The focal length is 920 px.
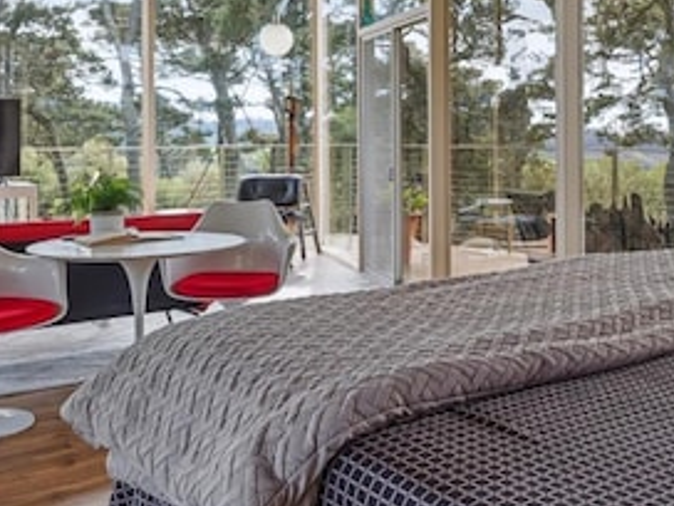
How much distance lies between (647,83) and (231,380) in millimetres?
4129

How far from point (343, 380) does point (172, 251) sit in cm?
248

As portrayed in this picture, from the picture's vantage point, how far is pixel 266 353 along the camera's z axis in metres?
1.89

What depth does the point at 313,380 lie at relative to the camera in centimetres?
167

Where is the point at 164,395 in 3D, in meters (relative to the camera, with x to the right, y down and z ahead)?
(-0.34, 0.28, 1.96)

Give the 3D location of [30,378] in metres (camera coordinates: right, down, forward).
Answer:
(-1.47, 0.59, 4.74)

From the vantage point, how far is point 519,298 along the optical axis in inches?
93.0

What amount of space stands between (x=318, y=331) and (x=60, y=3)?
645 cm

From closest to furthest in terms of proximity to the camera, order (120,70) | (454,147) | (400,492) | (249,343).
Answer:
(400,492), (249,343), (454,147), (120,70)

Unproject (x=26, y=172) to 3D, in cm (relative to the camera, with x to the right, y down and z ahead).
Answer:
(-248, -67, 765)

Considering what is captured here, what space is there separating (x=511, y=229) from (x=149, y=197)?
347 cm

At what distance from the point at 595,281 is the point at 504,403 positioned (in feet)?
3.42

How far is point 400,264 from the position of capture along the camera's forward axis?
24.0 feet

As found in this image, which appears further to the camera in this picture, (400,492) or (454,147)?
(454,147)

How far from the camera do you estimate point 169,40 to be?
26.7ft

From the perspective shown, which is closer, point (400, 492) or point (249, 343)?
point (400, 492)

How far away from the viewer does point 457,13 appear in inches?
257

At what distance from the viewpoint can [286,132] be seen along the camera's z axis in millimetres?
8736

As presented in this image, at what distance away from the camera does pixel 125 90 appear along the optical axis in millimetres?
7988

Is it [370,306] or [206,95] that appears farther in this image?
[206,95]

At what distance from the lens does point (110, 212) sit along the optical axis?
4225mm

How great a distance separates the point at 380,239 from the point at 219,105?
6.77 ft

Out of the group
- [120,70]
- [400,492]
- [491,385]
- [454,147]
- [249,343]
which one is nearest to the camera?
[400,492]
